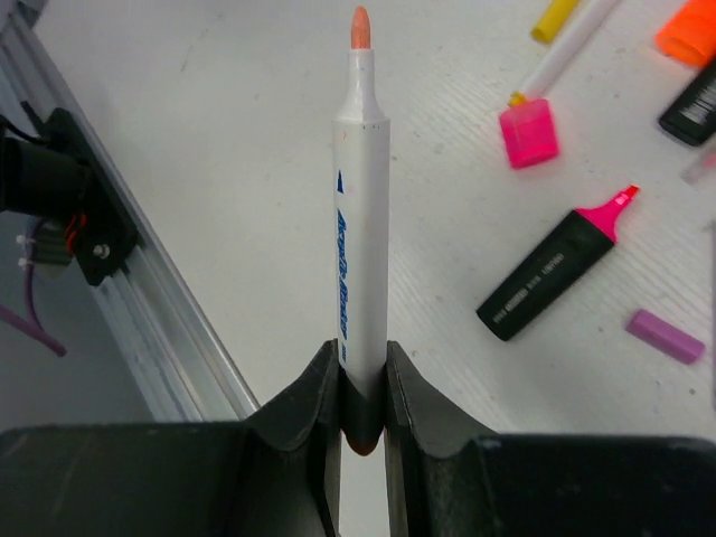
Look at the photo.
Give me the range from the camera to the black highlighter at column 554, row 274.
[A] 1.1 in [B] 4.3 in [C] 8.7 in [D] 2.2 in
[C] 8.7 in

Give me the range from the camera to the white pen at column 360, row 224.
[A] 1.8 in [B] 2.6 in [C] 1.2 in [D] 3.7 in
[D] 3.7 in

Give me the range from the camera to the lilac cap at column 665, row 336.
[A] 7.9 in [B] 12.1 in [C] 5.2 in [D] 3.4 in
[A] 7.9 in

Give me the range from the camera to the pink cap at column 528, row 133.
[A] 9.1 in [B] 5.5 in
[A] 9.1 in

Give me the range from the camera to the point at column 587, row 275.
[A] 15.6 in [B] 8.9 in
[B] 8.9 in

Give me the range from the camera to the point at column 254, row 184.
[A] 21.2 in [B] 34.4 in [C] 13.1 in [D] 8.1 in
[C] 13.1 in

